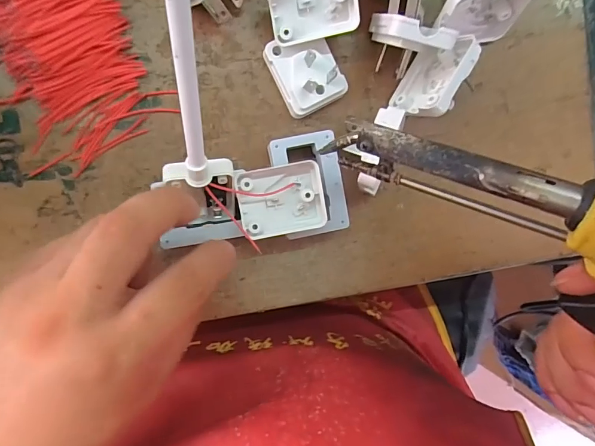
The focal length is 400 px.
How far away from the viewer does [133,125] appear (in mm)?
235

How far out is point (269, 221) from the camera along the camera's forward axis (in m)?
0.229

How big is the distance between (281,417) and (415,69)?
222 mm

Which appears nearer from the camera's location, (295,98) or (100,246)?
(100,246)

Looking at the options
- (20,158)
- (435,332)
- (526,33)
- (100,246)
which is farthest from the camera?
(435,332)

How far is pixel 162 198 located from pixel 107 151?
0.312ft

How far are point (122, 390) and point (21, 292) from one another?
59 millimetres

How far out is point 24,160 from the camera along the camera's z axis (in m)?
0.223

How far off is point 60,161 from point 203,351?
0.156m

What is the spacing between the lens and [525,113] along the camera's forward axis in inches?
11.02

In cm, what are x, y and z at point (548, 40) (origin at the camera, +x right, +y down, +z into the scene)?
(16.7, -12.2, 27.9)

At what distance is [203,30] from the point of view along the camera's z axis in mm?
236

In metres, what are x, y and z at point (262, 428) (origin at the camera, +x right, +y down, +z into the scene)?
(-0.017, 0.096, 0.184)

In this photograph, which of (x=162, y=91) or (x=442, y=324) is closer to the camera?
(x=162, y=91)

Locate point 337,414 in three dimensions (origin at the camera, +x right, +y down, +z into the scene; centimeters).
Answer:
(1.8, 9.0, 18.7)

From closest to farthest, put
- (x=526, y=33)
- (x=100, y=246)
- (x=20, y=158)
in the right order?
(x=100, y=246), (x=20, y=158), (x=526, y=33)

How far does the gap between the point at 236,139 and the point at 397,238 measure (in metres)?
0.126

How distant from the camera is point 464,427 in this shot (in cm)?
24.7

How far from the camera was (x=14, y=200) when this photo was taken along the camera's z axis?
22.3cm

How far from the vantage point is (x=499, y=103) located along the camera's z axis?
0.276 meters

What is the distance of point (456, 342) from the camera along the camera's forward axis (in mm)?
402

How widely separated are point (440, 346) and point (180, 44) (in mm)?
350
